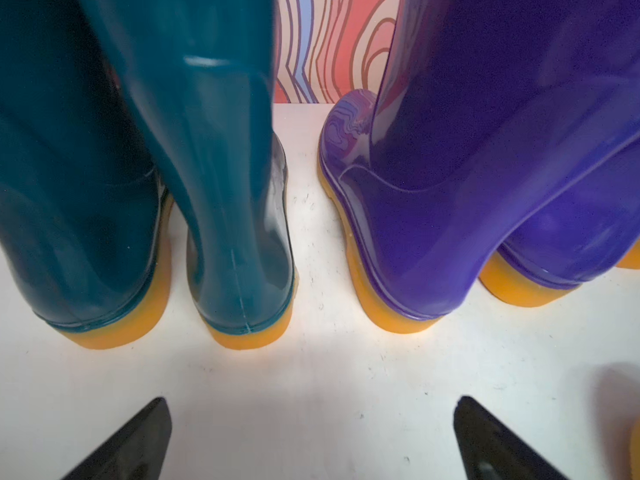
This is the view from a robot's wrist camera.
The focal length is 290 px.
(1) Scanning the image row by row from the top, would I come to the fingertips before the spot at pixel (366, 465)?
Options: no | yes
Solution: yes
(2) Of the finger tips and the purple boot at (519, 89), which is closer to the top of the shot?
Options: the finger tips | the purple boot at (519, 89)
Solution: the purple boot at (519, 89)
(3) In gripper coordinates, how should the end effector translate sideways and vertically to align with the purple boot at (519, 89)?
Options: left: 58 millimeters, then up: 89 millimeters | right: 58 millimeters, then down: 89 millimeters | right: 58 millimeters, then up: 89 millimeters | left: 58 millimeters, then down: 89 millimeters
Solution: right: 58 millimeters, then up: 89 millimeters
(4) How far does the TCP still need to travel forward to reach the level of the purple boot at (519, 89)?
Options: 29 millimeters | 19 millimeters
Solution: 29 millimeters
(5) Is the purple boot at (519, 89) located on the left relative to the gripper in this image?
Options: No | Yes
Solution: No
